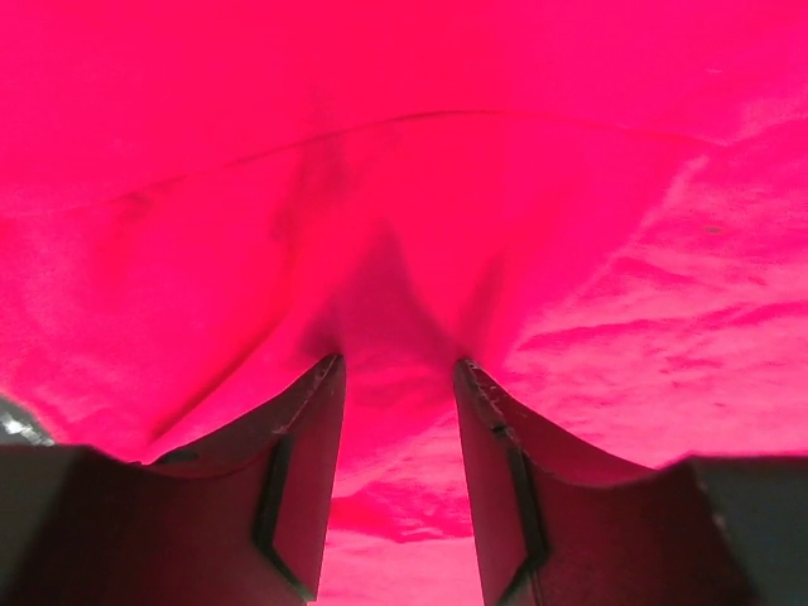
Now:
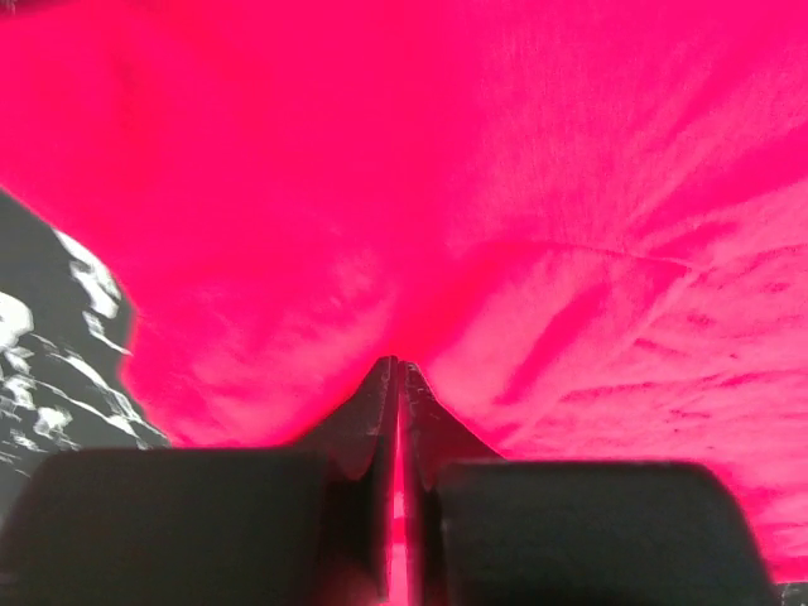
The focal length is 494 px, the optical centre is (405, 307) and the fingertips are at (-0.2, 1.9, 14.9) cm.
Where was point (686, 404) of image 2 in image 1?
[690, 349]
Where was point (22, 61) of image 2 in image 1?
out of view
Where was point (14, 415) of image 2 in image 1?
out of view
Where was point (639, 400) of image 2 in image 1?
[627, 345]
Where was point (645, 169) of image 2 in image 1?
out of view
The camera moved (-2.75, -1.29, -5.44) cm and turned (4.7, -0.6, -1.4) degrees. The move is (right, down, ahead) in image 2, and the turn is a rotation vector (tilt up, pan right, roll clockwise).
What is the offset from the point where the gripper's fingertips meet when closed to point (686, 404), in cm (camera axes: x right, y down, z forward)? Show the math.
In image 1: (690, 349)
Lens distortion: small, but the parallax is too slight for a reliable depth
Estimated depth ≈ 20.5 cm
Right of the camera ≈ 11.8 cm
Down from the camera ≈ 4.1 cm
Offset = (right, down, depth) - fingertips = (11.8, 4.1, 20.5) - (-0.2, 1.9, 14.9) = (12.0, 2.2, 5.6) cm
Would the fingertips close on that exact spot? no
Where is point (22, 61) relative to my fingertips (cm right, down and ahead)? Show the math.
In image 1: out of view, so can't triangulate
Estimated depth ≈ 14.9 cm
Right of the camera ≈ -11.7 cm
Down from the camera ≈ -7.5 cm
Offset = (right, down, depth) - fingertips = (-11.7, -7.5, 14.9) - (-0.2, 1.9, 14.9) = (-11.5, -9.4, 0.0) cm
Would the fingertips close on that exact spot? no
